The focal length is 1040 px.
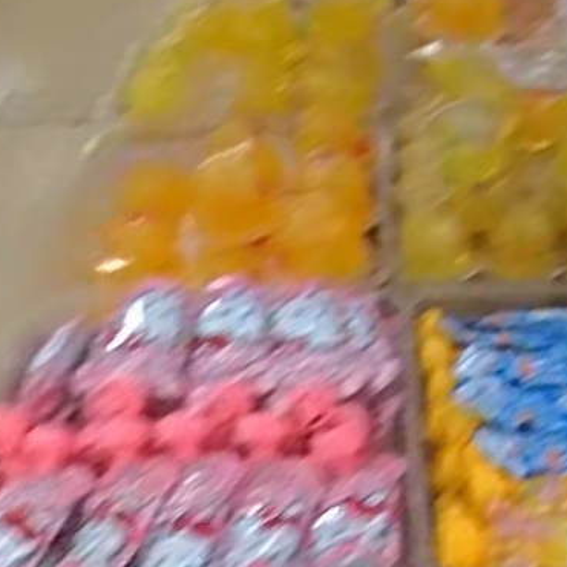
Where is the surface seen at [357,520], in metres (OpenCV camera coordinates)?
(0.044, 0.142, 0.618)

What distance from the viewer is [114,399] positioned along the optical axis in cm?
69.5

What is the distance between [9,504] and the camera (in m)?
0.66

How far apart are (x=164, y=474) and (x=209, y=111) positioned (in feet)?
2.09

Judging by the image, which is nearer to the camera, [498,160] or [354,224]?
[498,160]

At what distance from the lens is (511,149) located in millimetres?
802

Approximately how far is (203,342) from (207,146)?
35.8 cm

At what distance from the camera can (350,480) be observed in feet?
2.17

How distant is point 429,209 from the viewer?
0.86 meters

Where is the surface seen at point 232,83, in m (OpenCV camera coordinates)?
(-0.056, -0.222, 1.197)

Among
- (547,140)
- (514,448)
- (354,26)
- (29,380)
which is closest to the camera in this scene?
(514,448)

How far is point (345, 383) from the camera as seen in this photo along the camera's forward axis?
70.1 centimetres

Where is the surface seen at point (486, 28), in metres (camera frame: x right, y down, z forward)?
(0.199, -0.248, 1.025)

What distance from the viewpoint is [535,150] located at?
0.81 metres

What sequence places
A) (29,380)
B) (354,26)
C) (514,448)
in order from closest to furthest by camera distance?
(514,448) < (29,380) < (354,26)

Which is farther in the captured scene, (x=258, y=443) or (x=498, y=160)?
(x=498, y=160)

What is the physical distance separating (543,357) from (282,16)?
0.64m

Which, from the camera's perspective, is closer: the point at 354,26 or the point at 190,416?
the point at 190,416

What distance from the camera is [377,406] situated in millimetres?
705

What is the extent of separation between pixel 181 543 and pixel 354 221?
1.203ft

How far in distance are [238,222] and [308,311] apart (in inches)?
8.42

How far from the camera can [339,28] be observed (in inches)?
46.82

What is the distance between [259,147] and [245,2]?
307mm
